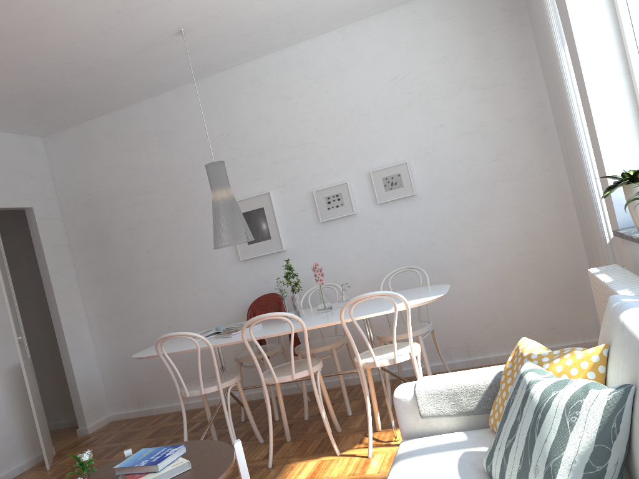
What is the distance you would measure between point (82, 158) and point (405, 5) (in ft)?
10.9

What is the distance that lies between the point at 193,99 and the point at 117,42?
1190 mm

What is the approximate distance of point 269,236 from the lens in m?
4.80

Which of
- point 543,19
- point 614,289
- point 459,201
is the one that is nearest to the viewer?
point 614,289

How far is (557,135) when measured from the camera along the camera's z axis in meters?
4.08

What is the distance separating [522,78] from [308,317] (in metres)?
2.38

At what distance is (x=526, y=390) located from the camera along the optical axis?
154 centimetres

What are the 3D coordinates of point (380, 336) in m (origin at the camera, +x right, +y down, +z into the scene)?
(0.42, 0.60, 3.83)

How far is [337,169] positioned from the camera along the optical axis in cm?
461

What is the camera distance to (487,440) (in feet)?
6.15

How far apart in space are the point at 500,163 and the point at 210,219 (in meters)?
2.52

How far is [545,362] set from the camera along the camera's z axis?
1749 mm

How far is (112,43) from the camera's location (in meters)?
3.79

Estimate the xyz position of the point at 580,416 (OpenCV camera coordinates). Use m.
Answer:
(0.63, 0.40, 1.34)

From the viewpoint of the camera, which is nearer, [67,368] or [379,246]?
[379,246]

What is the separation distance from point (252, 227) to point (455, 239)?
1.73m

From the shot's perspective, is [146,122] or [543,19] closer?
[543,19]

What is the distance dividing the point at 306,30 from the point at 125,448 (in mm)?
3646

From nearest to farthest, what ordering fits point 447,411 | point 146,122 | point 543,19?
1. point 447,411
2. point 543,19
3. point 146,122

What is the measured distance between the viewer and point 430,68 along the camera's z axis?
14.1 feet

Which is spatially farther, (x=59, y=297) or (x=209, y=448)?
(x=59, y=297)

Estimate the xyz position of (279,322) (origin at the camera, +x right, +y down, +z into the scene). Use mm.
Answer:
(-281, 510, 3862)

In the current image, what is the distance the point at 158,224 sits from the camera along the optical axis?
5177mm
